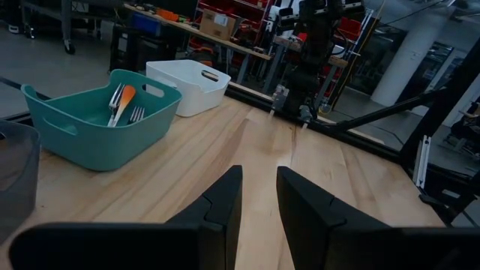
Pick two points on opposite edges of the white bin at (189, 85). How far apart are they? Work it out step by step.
True size ≈ 20.4 cm
Edges: (146, 71), (221, 102)
Size in pixels = sqrt((221 - 146)^2 + (102 - 71)^2) = 81 px
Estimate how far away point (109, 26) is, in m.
4.305
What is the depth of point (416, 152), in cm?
70.5
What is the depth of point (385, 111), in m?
0.683
